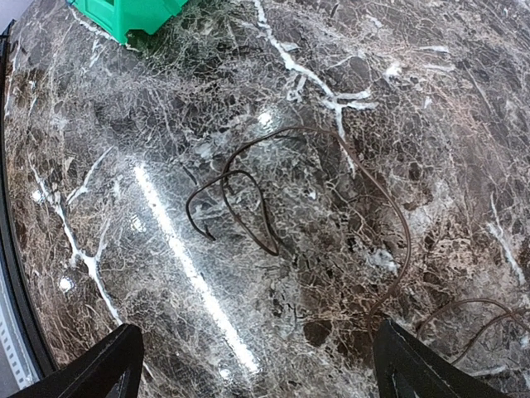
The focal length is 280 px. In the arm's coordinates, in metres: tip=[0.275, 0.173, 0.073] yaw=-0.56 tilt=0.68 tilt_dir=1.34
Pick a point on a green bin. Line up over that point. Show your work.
Green bin: at (118, 16)
Going straight down, the gripper lands at: (286, 310)
Offset right in the picture ≈ -0.123 m
Offset up in the picture ≈ 0.215 m
Picture right, in the arm's axes = (cos(yaw), sin(yaw)) = (cos(-0.56), sin(-0.56)) = (0.847, -0.531)
Picture up, in the arm's axes = (-sin(yaw), cos(yaw)) = (0.531, 0.847)
Move = offset right × picture right + offset up × picture up = -0.123 × (0.847, -0.531) + 0.215 × (0.531, 0.847) = (0.010, 0.247) m
New position = tip + move = (0.275, 0.173) + (0.010, 0.247) = (0.285, 0.420) m
Distance to move = √(0.010² + 0.247²) = 0.247 m
Already lined up (within 0.02 m)? 0.247 ≥ 0.02, so no
